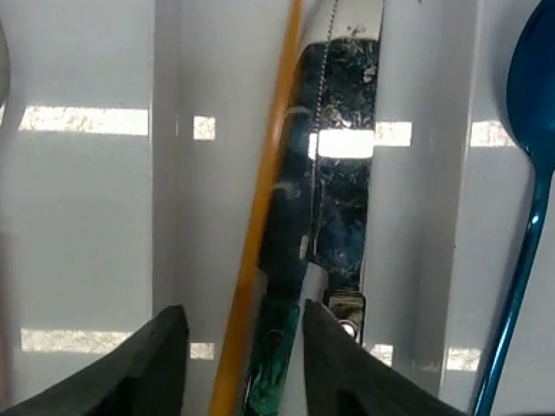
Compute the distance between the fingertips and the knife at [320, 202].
4.6cm.

